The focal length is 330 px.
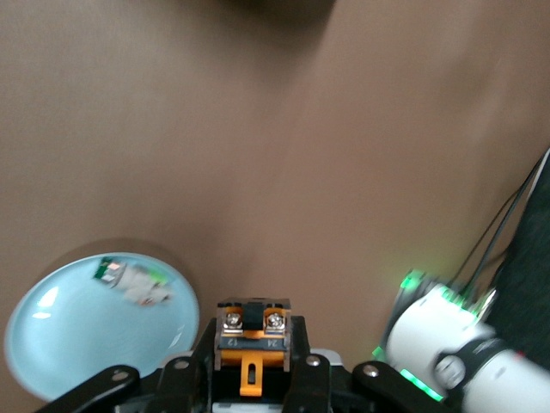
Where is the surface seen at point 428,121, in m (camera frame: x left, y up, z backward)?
(-0.232, 0.136, -0.510)

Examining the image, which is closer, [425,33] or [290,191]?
[290,191]

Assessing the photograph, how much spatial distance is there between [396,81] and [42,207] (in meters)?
0.462

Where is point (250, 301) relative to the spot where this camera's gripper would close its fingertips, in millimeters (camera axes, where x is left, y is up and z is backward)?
(1, 23, 23)

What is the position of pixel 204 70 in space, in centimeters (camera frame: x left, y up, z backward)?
(8.0, 15.1, -36.1)

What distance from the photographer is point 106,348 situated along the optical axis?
0.382 metres

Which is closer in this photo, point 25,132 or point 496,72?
point 25,132

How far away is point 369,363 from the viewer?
0.369 feet

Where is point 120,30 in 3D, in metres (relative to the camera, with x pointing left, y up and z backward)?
(0.153, 0.174, -0.321)

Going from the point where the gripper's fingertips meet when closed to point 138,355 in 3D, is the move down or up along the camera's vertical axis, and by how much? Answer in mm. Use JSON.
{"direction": "down", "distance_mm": 114}

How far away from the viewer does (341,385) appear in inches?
4.32

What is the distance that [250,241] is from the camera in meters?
0.432

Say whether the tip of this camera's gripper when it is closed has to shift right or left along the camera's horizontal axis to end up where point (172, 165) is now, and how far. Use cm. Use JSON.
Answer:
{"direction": "left", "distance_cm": 10.7}

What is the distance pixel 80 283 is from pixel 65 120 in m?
0.169

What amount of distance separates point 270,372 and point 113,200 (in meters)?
0.294

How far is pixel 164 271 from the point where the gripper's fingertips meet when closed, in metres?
0.243

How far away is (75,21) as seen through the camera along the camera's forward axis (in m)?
0.305

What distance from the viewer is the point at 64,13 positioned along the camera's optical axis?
0.988 ft

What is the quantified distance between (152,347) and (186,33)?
0.361m

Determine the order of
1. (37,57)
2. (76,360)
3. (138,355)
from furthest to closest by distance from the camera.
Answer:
(138,355) > (76,360) > (37,57)

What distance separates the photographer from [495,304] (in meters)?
0.746

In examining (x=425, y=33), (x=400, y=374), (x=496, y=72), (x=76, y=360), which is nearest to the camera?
(x=400, y=374)

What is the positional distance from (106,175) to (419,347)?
0.517 metres

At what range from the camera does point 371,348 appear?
57.9 centimetres

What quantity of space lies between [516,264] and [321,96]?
0.591 meters

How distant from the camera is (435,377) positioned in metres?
0.495

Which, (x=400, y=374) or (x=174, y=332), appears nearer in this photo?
(x=400, y=374)
